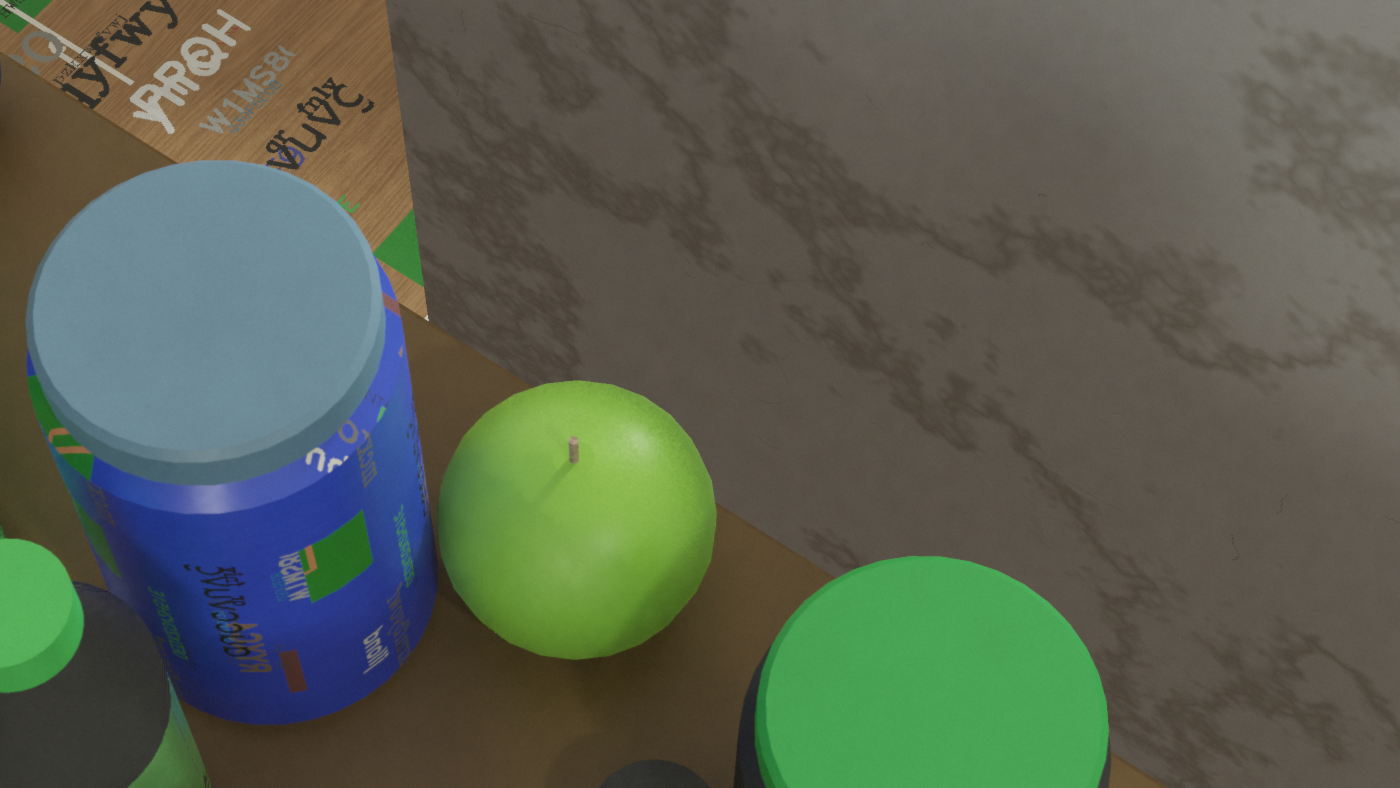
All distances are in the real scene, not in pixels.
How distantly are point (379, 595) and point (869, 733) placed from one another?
0.139 metres

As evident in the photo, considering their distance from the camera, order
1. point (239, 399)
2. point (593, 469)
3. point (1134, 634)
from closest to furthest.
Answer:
1. point (239, 399)
2. point (593, 469)
3. point (1134, 634)

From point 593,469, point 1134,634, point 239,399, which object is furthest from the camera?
point 1134,634

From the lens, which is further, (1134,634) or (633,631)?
(1134,634)

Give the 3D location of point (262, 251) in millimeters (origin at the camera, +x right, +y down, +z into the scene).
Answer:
(-99, -32, 590)

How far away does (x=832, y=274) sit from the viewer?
108.8 centimetres

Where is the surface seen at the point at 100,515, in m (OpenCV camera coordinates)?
(-0.138, 0.028, 0.600)

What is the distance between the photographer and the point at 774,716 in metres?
0.588

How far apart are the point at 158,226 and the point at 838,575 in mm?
757

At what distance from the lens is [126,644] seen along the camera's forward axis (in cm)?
58.1

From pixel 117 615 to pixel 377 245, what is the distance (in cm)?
110.4

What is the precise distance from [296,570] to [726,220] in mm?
519

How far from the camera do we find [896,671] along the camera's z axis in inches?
23.38

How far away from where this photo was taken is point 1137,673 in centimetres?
119.5

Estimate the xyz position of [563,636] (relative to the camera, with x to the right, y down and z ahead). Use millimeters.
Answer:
(-35, 62, 666)

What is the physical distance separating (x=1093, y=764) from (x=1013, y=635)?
0.035 metres

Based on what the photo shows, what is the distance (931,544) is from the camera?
48.15 inches

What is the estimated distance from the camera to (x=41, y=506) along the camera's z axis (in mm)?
725

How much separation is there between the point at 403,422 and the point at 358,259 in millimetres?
45

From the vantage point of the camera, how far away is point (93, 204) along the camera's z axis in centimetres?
59.5

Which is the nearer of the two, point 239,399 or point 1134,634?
point 239,399

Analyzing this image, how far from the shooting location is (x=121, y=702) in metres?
0.577
